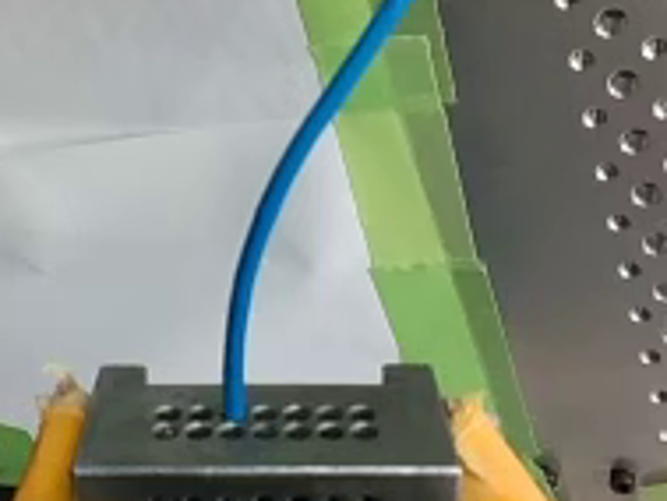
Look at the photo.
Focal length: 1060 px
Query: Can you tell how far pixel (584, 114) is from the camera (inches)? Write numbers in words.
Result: Thirteen inches.
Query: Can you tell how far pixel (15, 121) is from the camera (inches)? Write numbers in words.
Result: Seventeen inches.
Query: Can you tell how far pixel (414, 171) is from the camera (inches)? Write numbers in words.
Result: Fourteen inches.
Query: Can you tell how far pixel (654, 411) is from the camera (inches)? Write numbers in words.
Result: Sixteen inches.
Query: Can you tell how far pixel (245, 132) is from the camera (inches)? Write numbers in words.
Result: Fifteen inches.
